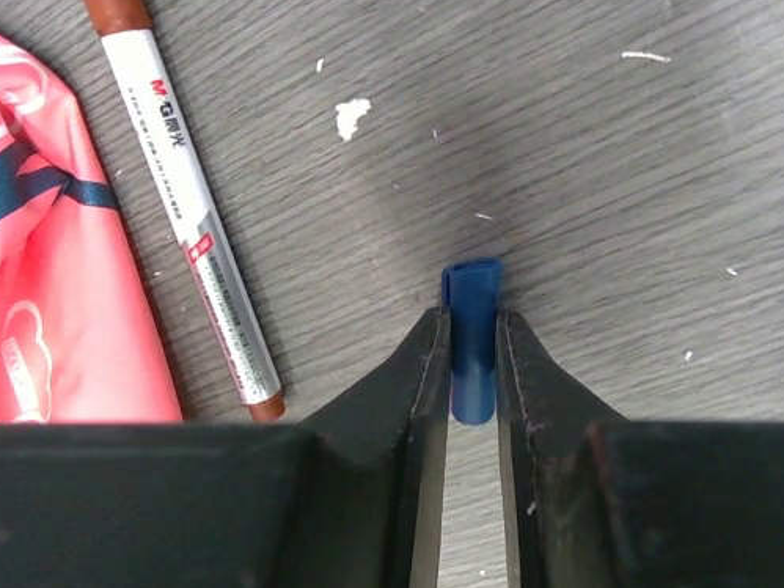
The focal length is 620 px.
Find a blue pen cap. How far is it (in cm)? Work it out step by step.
Location: (472, 283)
Opposite edges: (472, 261), (472, 423)
Apparent size = 423 - 261 = 162 px
Real size ~ 3.9 cm
Depth = focal length * real size / apparent size = 620 * 3.9 / 162 = 14.9 cm
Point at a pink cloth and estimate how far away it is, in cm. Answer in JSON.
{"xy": [74, 341], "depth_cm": 15.1}
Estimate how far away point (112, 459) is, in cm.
3.3
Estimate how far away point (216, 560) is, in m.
0.030
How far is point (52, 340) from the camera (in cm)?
15.1
